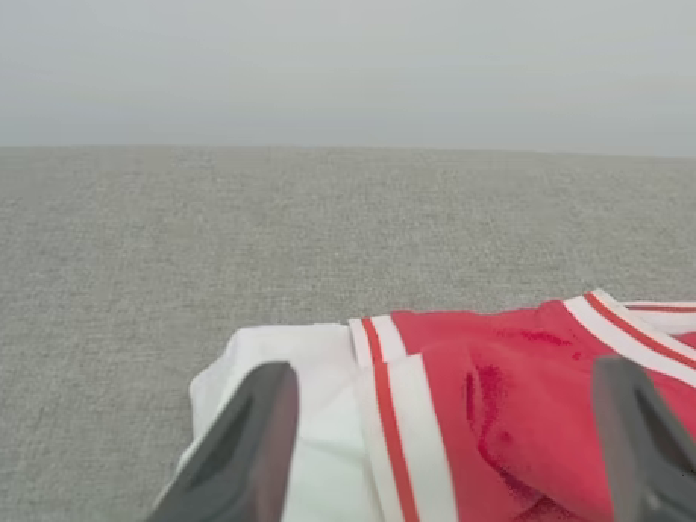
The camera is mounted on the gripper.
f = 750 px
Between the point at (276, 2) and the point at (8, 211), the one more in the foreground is the point at (8, 211).
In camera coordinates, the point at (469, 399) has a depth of 7.2 inches.
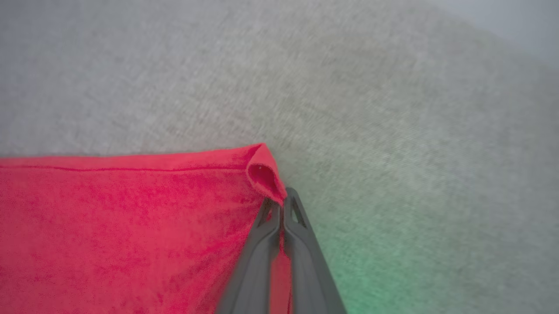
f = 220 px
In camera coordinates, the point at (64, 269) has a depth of 3.6 inches.
